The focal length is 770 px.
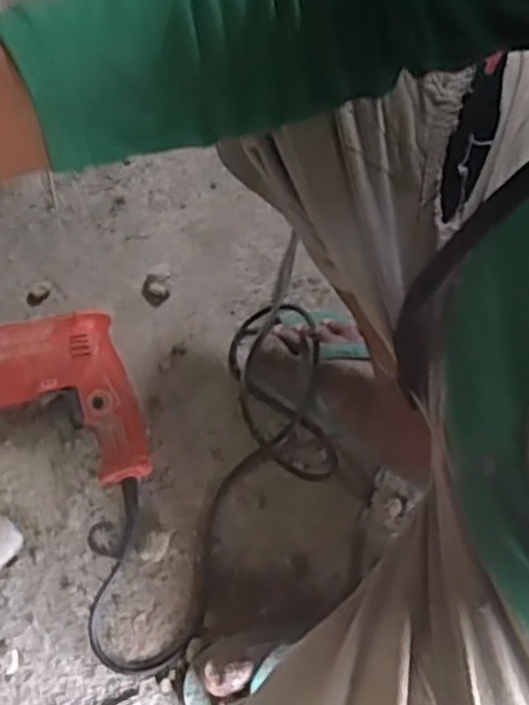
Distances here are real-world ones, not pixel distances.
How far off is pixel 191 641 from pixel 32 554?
164 millimetres

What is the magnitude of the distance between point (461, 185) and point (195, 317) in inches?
15.31

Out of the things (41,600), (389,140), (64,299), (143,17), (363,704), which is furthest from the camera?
(64,299)

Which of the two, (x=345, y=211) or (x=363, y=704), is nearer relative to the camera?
(x=363, y=704)

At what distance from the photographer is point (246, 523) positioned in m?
0.716

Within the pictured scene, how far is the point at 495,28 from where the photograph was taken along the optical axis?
335 millimetres

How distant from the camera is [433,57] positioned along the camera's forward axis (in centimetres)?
34.9

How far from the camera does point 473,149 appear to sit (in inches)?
18.25

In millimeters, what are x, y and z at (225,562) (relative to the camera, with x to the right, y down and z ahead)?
(-35, 190, 700)

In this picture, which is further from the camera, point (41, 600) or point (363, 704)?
point (41, 600)

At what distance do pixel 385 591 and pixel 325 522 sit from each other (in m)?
0.336

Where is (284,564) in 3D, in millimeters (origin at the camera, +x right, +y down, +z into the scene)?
(18, 193, 707)

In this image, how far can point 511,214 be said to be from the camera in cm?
38.5

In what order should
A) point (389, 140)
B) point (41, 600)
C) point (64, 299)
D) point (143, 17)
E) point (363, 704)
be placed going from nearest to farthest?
1. point (143, 17)
2. point (363, 704)
3. point (389, 140)
4. point (41, 600)
5. point (64, 299)

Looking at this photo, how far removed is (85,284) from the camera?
0.811 m

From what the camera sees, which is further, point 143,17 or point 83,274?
point 83,274

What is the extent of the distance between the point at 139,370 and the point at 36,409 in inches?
4.16

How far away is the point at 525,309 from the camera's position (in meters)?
0.344

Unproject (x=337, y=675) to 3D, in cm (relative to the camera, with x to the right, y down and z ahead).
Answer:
(3.3, 14.6, 35.3)

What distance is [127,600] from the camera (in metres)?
0.693

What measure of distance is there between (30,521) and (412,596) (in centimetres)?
43.5

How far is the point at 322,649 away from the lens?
38.5 centimetres

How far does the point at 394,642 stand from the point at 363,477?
373 mm
